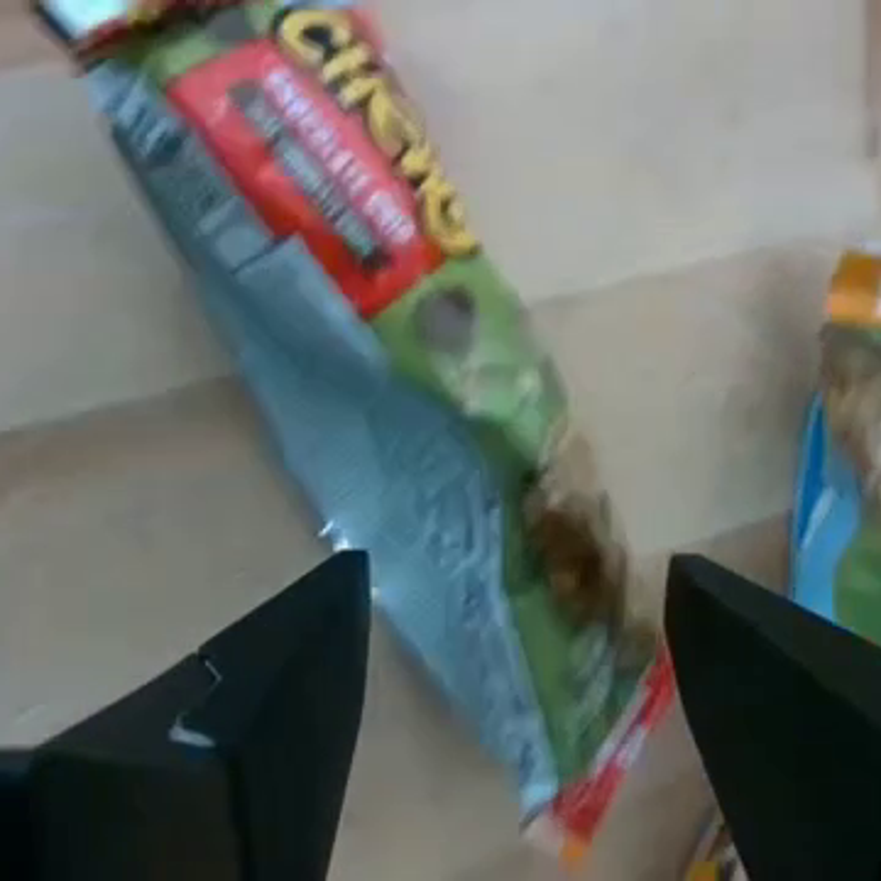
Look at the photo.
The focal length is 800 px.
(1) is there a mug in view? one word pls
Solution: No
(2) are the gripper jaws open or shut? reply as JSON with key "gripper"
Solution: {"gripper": "open"}
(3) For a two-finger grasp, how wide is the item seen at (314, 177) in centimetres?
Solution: 1.4
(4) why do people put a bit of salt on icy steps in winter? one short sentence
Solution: Salt lowers the freezing point of water, so the ice melts.
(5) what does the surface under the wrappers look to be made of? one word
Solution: Wood
